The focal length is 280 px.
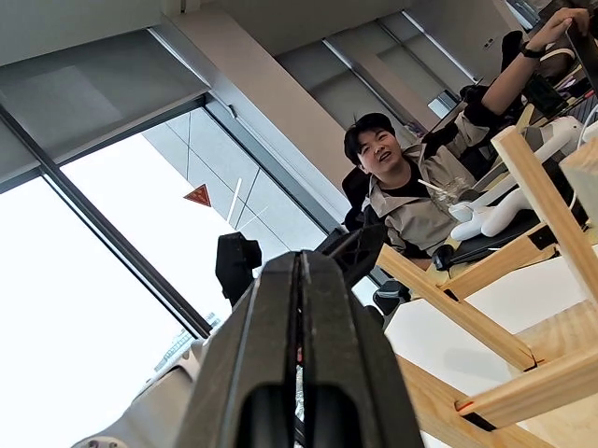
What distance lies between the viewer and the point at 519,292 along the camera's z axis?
1.439 feet

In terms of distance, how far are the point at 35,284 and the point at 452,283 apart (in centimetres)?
170.2

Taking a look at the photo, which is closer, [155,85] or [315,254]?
[315,254]

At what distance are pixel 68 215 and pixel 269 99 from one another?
1.300m

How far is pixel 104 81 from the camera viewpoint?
5.485 ft

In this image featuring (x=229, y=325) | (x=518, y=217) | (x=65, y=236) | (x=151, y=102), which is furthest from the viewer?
(x=151, y=102)

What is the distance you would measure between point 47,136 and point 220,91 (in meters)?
0.990

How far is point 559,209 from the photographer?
203 millimetres

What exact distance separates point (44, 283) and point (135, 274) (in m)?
0.369

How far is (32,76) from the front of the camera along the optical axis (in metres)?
1.527

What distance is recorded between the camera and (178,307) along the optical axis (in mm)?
1450

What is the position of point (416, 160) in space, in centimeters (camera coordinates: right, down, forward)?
(44.8, -30.9, 108.3)

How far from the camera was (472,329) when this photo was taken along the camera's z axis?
0.995 ft

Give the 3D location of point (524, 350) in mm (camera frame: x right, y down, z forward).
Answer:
(243, 118, 305)

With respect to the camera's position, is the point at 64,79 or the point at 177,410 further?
the point at 64,79

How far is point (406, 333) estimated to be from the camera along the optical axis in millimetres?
595

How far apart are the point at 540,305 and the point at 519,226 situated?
228 millimetres

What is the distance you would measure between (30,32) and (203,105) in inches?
36.74

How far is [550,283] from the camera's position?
0.402 metres

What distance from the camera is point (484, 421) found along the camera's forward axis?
18.5 cm

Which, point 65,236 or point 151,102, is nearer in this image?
point 65,236

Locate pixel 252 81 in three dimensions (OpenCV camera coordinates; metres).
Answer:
(-0.292, -1.012, 1.805)

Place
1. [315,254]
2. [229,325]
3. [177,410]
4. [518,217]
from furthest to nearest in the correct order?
[518,217] > [177,410] > [315,254] > [229,325]
